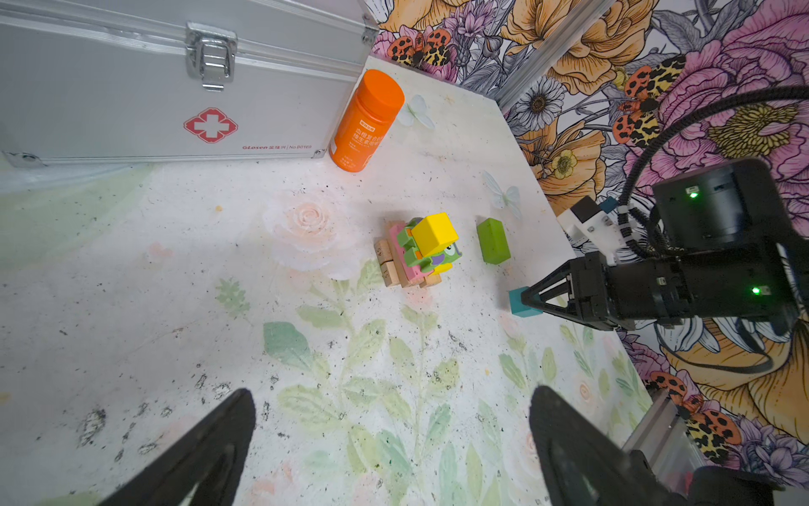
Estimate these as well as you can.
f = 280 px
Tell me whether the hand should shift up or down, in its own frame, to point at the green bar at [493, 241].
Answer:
down
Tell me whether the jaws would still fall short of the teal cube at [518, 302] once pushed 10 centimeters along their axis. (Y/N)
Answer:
Y
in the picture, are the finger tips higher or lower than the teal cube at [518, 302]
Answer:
lower
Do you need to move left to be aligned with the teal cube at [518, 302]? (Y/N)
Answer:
N
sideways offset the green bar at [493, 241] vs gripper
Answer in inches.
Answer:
6.1 inches right
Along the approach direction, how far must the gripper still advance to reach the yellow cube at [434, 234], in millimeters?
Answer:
190 millimeters
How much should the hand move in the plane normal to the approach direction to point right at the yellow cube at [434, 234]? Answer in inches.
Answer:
1.6 inches right, 1.1 inches down
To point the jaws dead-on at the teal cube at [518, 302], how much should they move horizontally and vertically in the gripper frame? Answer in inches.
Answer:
6.9 inches right, 6.1 inches down
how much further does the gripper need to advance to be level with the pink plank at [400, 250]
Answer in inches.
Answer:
8.7 inches
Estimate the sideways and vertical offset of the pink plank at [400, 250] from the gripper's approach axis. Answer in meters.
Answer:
0.010 meters right, 0.062 meters down
